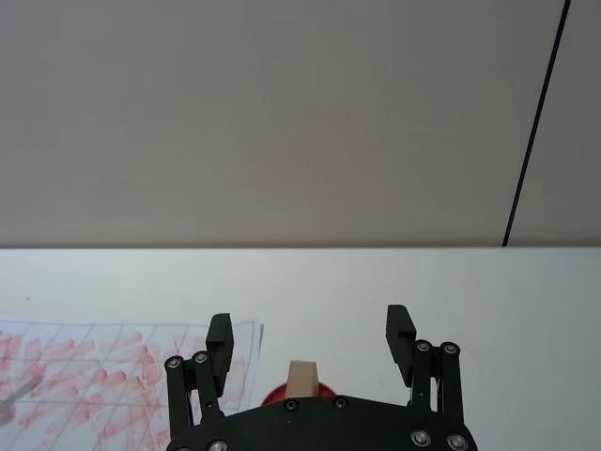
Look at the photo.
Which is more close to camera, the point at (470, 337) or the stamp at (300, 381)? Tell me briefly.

the stamp at (300, 381)

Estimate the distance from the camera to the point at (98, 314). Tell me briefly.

36.0 centimeters, roughly.

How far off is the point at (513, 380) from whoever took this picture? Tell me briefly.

About 27.9 centimeters from the camera.

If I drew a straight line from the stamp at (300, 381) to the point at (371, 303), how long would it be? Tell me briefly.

approx 11.6 centimeters

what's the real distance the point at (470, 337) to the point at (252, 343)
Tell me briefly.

approx 18.5 centimeters

